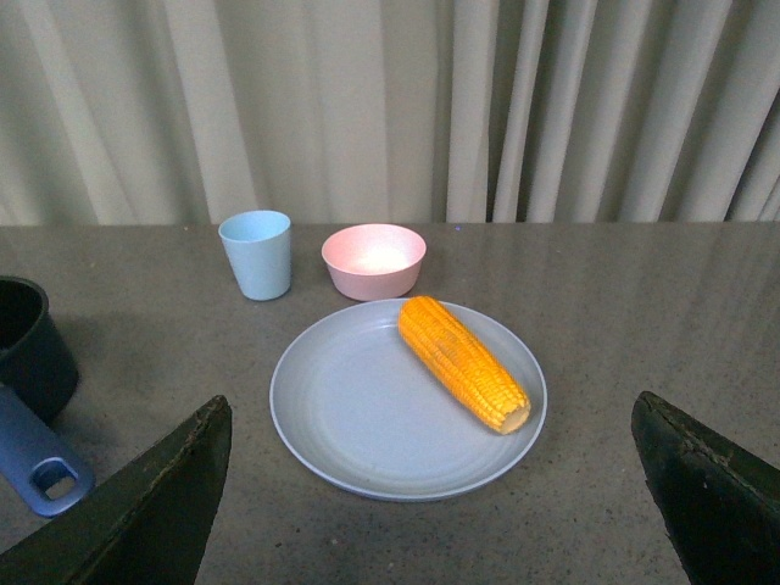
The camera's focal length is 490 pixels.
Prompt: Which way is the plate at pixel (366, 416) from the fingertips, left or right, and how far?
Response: Approximately 1.1 inches to the left.

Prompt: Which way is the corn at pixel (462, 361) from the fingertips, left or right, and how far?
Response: Approximately 2.0 inches to the right.

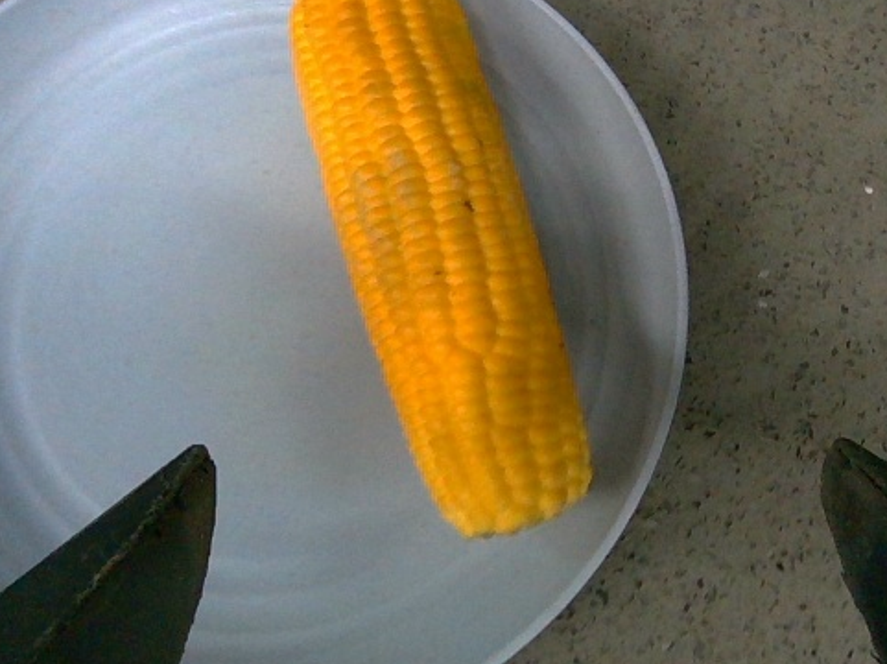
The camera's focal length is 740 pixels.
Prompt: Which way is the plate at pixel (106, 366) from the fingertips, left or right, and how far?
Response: Approximately 4.2 inches to the left.

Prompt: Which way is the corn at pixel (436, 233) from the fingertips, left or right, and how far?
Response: Approximately 0.5 inches to the left.

